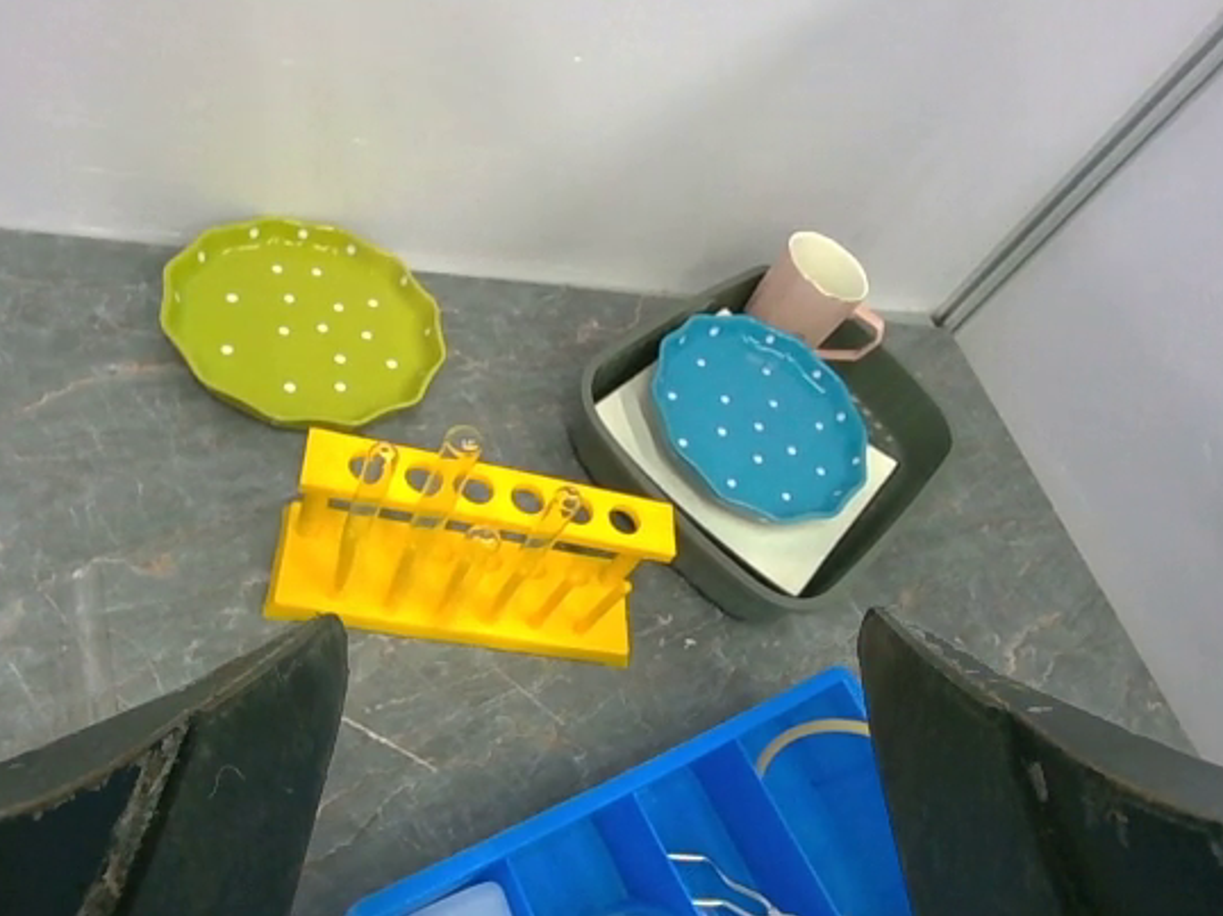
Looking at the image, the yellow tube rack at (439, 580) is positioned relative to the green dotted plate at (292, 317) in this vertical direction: down.
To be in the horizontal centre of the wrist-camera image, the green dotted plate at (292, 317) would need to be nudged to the right.
